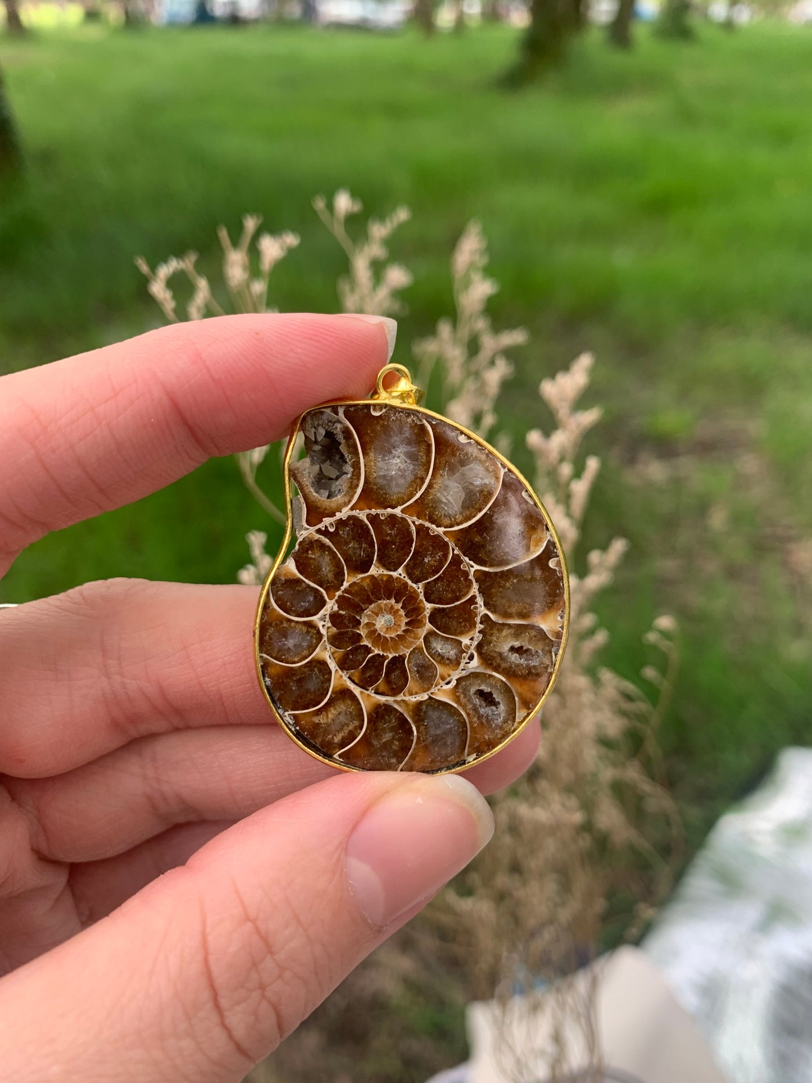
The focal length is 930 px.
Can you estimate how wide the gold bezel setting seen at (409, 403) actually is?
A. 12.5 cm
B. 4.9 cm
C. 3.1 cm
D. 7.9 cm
C
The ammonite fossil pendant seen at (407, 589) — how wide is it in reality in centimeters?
3.2 cm
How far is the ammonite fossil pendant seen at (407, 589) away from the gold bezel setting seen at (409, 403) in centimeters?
1.9 cm
